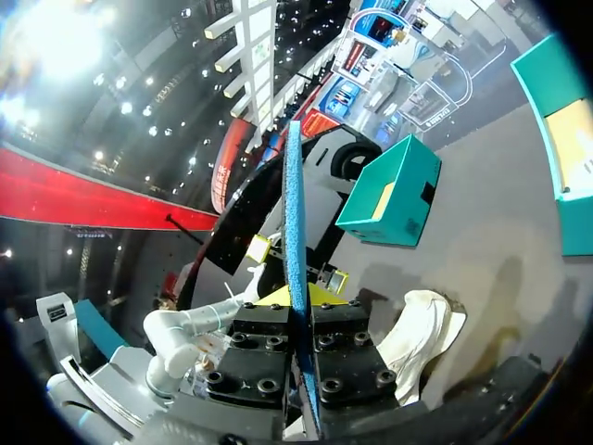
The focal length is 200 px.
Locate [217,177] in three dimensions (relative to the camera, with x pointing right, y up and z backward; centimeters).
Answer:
(-279.8, 121.7, -610.7)

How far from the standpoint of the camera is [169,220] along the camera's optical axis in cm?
555.3

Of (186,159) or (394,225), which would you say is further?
(186,159)

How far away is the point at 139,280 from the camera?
4792 millimetres

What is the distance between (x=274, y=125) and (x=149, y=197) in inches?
195.96

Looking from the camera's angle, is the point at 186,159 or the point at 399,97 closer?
the point at 399,97

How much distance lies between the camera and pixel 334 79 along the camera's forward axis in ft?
20.728

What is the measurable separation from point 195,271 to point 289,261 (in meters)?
3.098

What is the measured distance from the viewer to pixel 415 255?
0.439m

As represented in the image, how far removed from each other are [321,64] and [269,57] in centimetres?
231.3

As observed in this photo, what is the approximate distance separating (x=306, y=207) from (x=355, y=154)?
1.137 metres

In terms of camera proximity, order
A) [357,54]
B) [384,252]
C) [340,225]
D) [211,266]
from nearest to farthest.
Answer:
[384,252] → [340,225] → [211,266] → [357,54]

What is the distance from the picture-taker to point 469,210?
31.5 cm

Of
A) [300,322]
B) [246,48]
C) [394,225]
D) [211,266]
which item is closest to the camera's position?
[300,322]

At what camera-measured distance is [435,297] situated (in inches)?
9.03

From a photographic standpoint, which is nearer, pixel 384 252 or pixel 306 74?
pixel 384 252

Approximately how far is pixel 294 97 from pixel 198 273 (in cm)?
700.0

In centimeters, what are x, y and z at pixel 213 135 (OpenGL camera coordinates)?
(-299.8, 268.2, -592.1)

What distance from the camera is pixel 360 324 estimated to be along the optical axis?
0.248 ft

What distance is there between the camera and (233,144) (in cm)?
617.9

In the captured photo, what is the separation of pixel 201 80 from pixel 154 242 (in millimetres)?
5429

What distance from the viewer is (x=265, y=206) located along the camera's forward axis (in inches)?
108.11

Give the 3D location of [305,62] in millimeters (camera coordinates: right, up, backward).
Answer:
(183, 6241, -6371)
